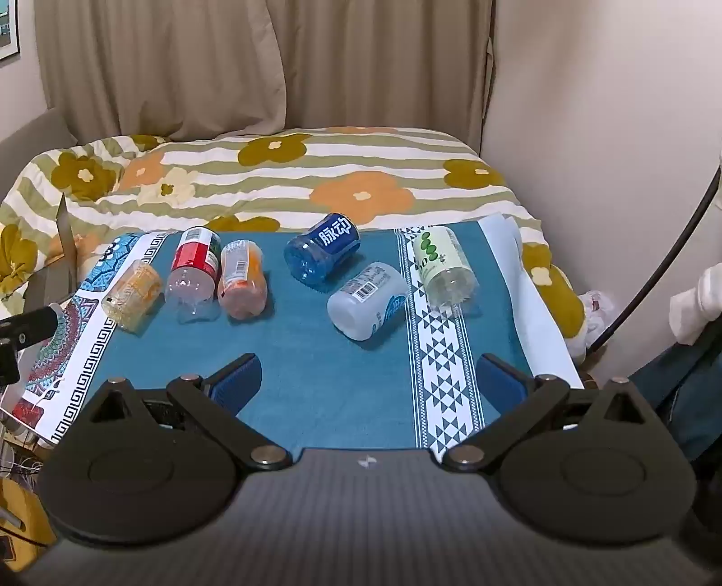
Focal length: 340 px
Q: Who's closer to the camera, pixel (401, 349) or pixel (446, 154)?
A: pixel (401, 349)
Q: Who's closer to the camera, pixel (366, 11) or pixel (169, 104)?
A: pixel (366, 11)
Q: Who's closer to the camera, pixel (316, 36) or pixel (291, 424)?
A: pixel (291, 424)
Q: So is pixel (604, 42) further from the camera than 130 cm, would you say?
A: No.
